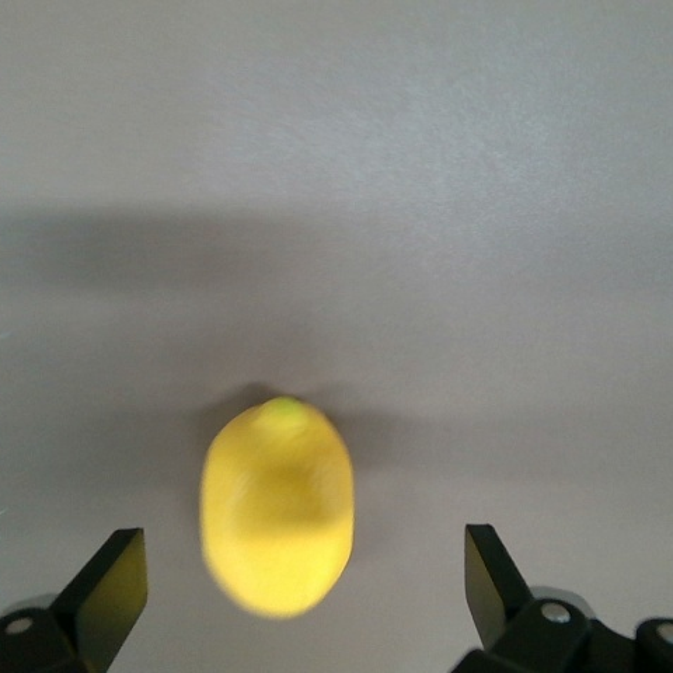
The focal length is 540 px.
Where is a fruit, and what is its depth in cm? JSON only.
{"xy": [304, 568], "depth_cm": 20.5}
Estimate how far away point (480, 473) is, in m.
0.25
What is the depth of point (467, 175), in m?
0.22
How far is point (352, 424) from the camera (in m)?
0.24
